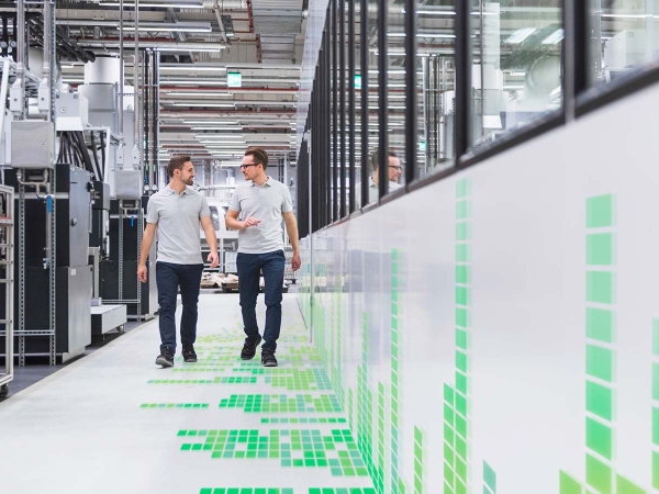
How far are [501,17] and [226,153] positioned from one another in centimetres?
2259

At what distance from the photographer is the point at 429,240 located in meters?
1.81

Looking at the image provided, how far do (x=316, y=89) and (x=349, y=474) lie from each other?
445 cm

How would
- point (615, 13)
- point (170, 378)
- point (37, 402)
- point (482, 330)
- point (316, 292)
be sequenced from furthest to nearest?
point (316, 292) → point (170, 378) → point (37, 402) → point (615, 13) → point (482, 330)

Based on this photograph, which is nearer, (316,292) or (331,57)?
(331,57)

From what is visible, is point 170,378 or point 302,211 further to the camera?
point 302,211

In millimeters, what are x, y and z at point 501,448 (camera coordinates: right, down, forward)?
(275, 323, 1262)

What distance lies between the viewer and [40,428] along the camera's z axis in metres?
3.81

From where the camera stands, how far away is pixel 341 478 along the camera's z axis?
9.76ft

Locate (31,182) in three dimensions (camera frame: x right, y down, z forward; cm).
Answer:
(-215, -46, 570)

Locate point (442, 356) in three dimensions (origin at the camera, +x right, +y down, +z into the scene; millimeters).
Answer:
(239, 232, 1674)

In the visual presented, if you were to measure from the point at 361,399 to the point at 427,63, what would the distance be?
1.53 m

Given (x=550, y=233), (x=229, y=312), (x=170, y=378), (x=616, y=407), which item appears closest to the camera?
(x=616, y=407)

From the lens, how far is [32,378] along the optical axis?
5.33 meters

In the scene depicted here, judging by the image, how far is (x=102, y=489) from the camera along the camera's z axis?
2812mm

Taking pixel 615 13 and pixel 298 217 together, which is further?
pixel 298 217

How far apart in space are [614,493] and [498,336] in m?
0.43

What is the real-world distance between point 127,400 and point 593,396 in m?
3.98

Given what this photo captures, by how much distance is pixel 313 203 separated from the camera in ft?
25.5

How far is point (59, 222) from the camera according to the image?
588 centimetres

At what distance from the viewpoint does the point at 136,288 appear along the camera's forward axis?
9417mm

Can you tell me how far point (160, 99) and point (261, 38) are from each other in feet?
12.7

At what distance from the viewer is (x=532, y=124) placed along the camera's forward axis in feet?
3.73
